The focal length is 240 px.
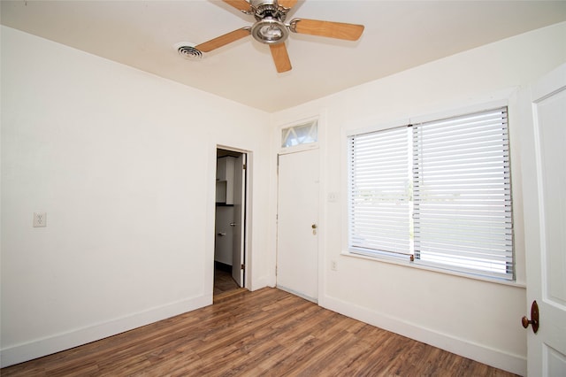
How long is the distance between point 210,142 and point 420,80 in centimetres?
258

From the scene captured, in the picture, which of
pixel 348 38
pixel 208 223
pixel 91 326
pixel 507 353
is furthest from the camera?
pixel 208 223

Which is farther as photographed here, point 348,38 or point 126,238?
point 126,238

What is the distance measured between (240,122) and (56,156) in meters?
2.15

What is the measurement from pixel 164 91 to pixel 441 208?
3273 mm

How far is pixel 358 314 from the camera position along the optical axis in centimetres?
285

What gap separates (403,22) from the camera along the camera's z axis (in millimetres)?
1934

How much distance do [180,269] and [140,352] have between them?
3.03 ft

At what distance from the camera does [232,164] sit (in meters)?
4.73

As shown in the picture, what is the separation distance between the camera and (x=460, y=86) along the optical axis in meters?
2.32

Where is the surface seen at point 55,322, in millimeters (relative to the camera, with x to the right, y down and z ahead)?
(-2033, 1196, 2184)

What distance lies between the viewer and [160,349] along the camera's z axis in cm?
225

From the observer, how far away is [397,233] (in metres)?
2.64

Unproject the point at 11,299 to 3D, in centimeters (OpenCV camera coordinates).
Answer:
(-223, 91, 201)

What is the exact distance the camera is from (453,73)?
7.77 feet

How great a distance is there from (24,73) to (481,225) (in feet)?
13.8

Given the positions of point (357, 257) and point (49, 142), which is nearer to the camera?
point (49, 142)

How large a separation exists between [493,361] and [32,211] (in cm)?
411

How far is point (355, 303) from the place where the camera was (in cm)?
291

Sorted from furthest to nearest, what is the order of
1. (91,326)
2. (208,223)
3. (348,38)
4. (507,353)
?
(208,223) → (91,326) → (507,353) → (348,38)

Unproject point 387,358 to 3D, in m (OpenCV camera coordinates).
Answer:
(0.92, 1.49, 2.14)

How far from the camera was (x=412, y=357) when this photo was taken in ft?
7.11
